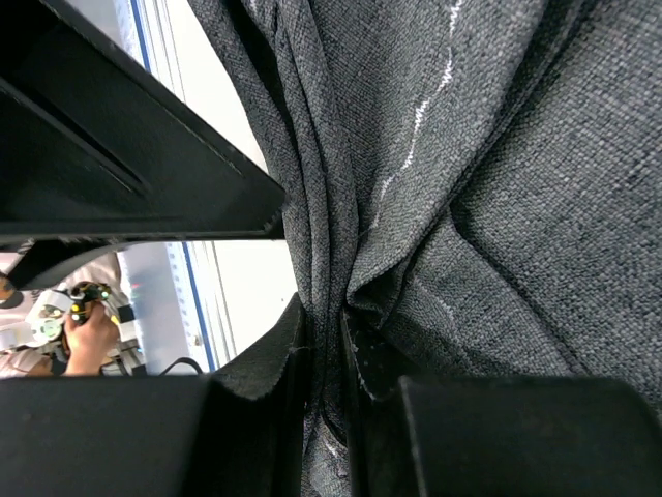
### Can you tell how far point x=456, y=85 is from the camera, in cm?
9.1 cm

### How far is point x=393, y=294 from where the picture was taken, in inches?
4.8 in

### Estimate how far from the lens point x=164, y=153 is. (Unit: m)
0.099 m

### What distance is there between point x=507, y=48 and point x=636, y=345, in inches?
2.5 in

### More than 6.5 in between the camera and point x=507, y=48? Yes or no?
no

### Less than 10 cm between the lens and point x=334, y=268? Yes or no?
no

